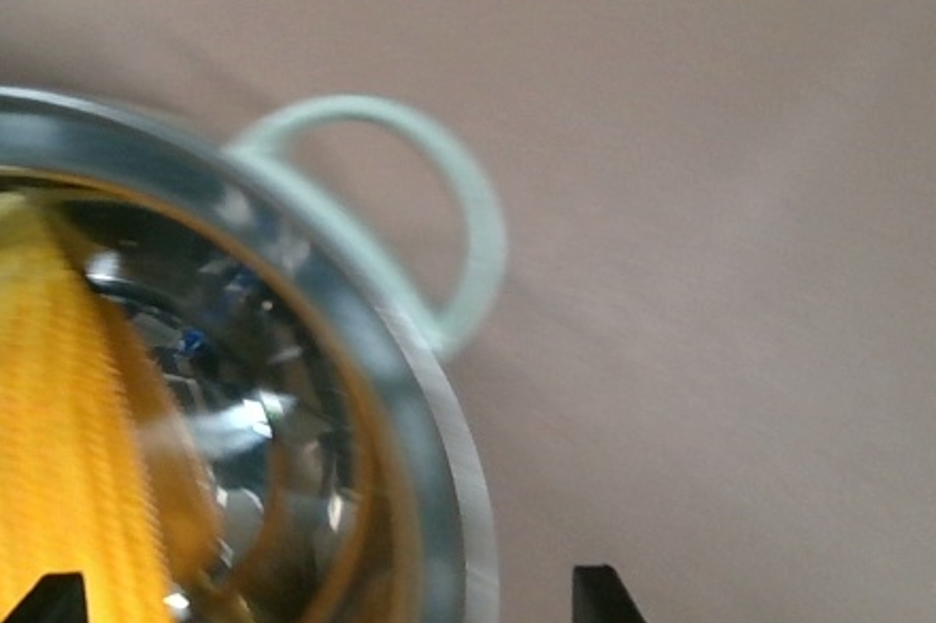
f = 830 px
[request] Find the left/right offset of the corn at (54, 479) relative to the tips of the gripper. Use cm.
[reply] 7.9cm to the left
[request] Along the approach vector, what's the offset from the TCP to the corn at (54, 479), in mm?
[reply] 58mm
